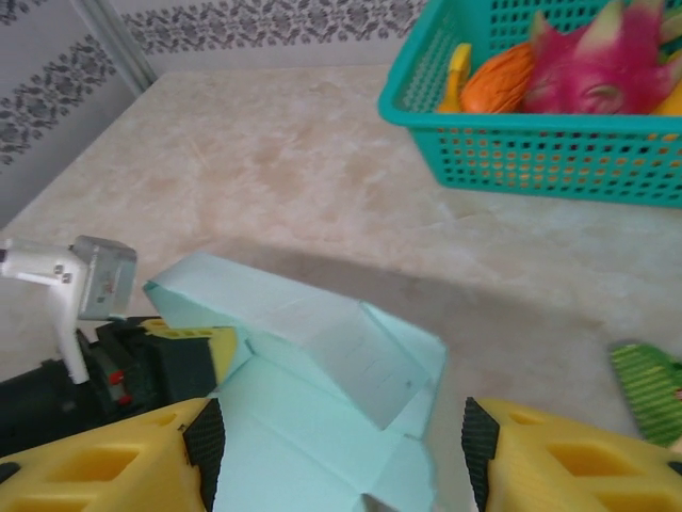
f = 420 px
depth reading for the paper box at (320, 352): 174 mm.
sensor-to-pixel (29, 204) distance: 649 mm.
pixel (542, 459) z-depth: 64 mm.
